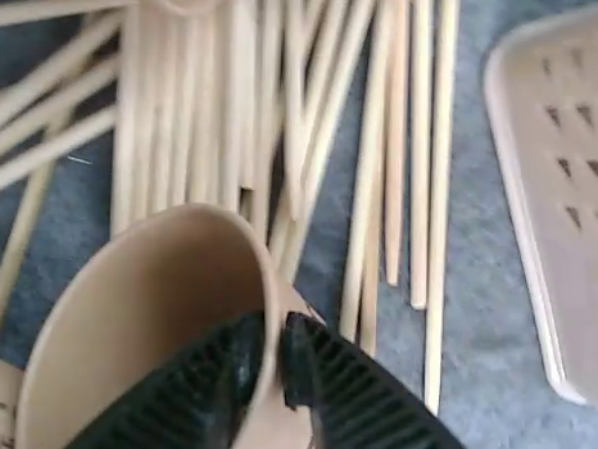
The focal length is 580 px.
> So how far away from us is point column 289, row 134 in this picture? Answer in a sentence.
Point column 289, row 134 appears at a camera distance of 7.3 inches.
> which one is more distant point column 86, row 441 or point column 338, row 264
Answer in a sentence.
Of the two, point column 86, row 441 and point column 338, row 264, the farther is point column 338, row 264.
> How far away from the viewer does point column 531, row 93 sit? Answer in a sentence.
In this image, the depth of point column 531, row 93 is roughly 6.9 inches.
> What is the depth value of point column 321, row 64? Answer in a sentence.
Point column 321, row 64 has a depth from the camera of 7.2 inches.
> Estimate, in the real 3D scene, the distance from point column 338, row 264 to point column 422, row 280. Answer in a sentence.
Going straight from point column 338, row 264 to point column 422, row 280 covers 1.2 inches.
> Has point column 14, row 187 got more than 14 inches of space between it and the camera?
no
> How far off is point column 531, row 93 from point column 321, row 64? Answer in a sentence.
The real-world distance between point column 321, row 64 and point column 531, row 93 is approximately 2.6 inches.
